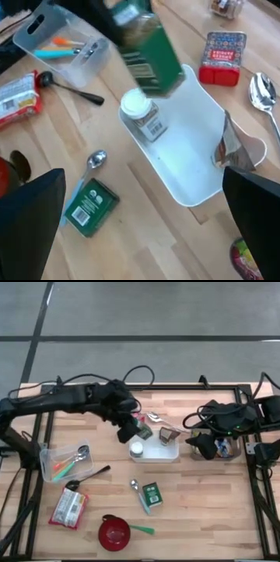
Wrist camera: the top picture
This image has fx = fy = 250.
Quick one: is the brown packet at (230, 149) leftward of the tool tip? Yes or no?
No.
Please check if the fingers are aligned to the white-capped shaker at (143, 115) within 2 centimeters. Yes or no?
No.
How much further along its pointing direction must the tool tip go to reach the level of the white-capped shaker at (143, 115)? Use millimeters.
About 259 millimeters.
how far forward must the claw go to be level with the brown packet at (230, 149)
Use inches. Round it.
9 inches more.
